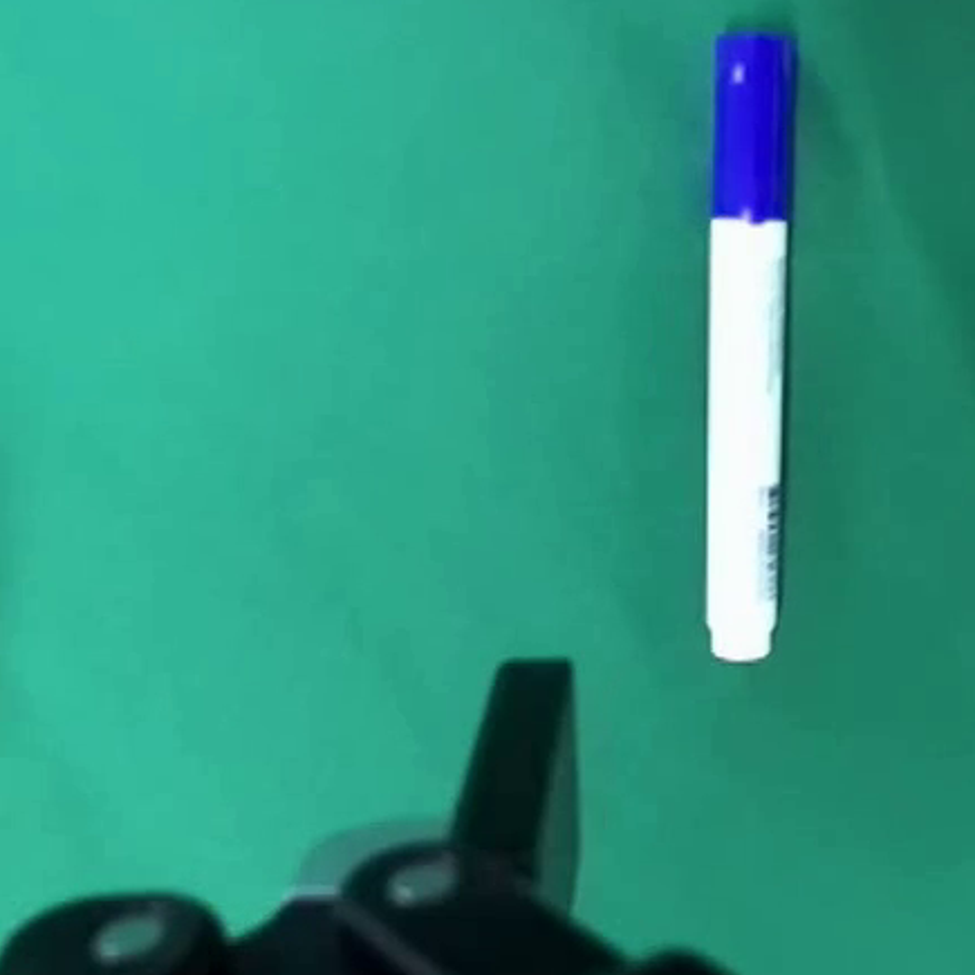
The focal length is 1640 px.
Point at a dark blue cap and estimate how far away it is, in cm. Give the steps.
Position in the image: (756, 57)
Edge pixels: (750, 218), (757, 34)
Size in the image = sqrt((757 - 750)**2 + (218 - 34)**2) = 184 px
Physical size ~ 3.6 cm
Distance = focal length * physical size / size in the image = 1640 * 3.6 / 184 = 32.1 cm
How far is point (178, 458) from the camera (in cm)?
36.0
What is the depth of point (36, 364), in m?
0.35
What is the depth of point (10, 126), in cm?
34.5
